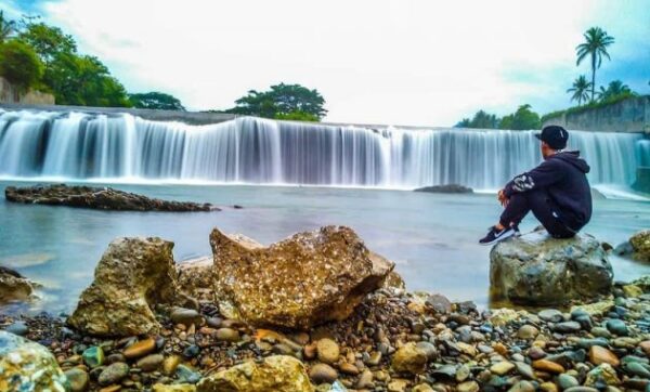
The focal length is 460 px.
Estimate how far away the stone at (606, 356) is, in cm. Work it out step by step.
Endpoints: (589, 356), (619, 359)
True span ≈ 15.3 cm
Span in pixels = √((619 - 589)² + (359 - 356)²) = 30 px
Distance from the camera = focal length × true span / span in pixels = 460 × 15.3 / 30 = 234.6 cm
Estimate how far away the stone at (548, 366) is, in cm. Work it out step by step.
Endpoints: (532, 362), (564, 369)
True span ≈ 16.3 cm
Span in pixels = √((564 - 532)² + (369 - 362)²) = 33 px
Distance from the camera = focal length × true span / span in pixels = 460 × 16.3 / 33 = 227.2 cm
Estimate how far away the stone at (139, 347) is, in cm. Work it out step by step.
Endpoints: (123, 354), (156, 342)
True span ≈ 16.7 cm
Span in pixels = √((156 - 123)² + (354 - 342)²) = 35 px
Distance from the camera = focal length × true span / span in pixels = 460 × 16.7 / 35 = 219.5 cm
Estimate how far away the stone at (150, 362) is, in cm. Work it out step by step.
Endpoints: (136, 366), (164, 358)
True span ≈ 13.4 cm
Span in pixels = √((164 - 136)² + (366 - 358)²) = 29 px
Distance from the camera = focal length × true span / span in pixels = 460 × 13.4 / 29 = 212.6 cm
